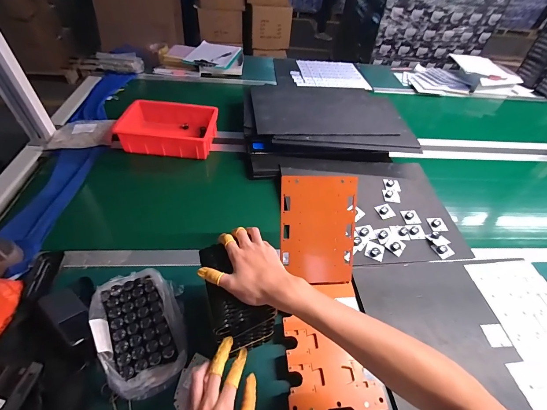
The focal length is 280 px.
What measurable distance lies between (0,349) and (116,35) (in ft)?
8.412

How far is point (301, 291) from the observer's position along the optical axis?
1.264 ft

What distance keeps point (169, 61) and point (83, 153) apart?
62.6cm

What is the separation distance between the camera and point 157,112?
3.145ft

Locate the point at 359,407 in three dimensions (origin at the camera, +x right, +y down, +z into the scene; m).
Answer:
(0.146, 0.344, 0.469)

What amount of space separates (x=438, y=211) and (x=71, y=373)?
3.013ft

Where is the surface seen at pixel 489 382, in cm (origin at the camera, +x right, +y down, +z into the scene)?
(40.2, 33.2, 51.4)

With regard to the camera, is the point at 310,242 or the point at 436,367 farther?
the point at 310,242

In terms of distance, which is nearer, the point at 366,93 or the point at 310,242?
the point at 310,242

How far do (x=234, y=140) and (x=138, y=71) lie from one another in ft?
2.065

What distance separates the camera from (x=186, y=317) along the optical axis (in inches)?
21.48

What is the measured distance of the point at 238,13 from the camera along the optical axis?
7.094 ft

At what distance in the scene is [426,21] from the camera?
191.1cm

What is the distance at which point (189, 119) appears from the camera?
970mm

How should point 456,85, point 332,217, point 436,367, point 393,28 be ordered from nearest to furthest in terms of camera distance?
point 436,367 → point 332,217 → point 456,85 → point 393,28

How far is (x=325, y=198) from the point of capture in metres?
0.568

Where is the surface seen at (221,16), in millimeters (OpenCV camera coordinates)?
(-408, -1486, 2174)

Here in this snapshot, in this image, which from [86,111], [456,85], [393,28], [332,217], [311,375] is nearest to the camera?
[311,375]

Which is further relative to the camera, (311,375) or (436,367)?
(311,375)

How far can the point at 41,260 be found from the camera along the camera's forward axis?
59.2 cm

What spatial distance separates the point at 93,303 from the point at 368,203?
2.367 ft

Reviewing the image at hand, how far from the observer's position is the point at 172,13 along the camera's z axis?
7.277ft

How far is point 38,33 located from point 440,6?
108.98 inches
